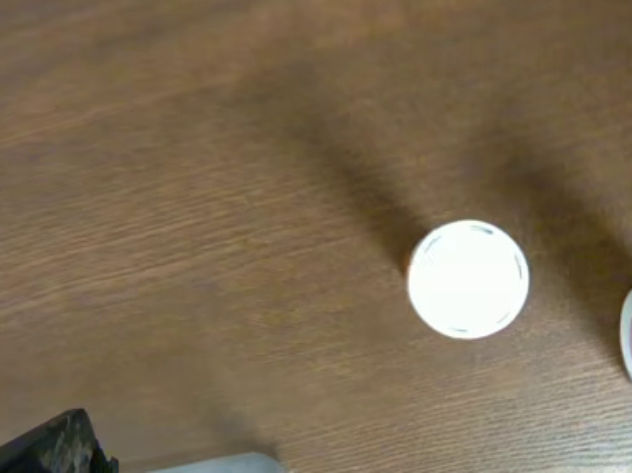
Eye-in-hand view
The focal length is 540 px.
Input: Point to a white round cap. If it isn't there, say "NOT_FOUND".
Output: (469, 279)
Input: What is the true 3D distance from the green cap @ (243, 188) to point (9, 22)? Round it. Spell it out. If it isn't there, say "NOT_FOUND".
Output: NOT_FOUND
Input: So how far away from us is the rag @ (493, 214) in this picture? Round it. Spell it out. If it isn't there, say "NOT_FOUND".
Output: NOT_FOUND
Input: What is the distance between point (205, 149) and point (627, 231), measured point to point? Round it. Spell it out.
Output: Twenty-three centimetres.
